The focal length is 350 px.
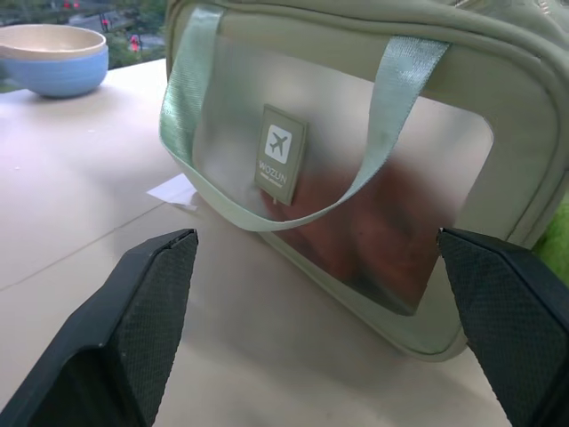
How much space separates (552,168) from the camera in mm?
109

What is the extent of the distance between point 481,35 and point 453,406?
0.152 meters

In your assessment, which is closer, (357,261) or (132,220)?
(357,261)

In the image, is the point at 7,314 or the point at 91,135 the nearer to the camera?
the point at 7,314

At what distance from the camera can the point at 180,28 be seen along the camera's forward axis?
221mm

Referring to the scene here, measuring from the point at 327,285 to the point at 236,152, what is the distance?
0.098 m

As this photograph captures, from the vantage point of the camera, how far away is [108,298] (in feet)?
0.207

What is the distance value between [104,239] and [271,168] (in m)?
0.142

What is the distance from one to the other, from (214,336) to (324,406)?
0.213 ft

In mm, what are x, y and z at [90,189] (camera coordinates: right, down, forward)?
(-175, -23, 312)

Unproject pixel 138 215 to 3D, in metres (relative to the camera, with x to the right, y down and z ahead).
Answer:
(-0.117, 0.001, 0.278)

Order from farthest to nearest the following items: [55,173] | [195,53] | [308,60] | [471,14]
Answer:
[55,173] > [195,53] > [308,60] > [471,14]

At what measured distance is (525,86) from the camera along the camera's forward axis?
10.6 cm

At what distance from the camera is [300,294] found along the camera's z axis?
20.4 centimetres

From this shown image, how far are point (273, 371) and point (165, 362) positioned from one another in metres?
0.108

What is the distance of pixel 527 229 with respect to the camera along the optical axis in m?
0.120

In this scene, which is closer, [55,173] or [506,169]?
[506,169]

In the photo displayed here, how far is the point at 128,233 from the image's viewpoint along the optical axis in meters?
0.258

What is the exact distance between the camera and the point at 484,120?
0.119 meters

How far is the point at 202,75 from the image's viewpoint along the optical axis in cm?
21.2

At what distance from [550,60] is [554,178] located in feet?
0.117

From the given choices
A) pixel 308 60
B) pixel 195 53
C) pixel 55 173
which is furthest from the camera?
pixel 55 173

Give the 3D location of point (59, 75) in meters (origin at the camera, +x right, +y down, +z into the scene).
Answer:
(-0.309, -0.192, 0.472)
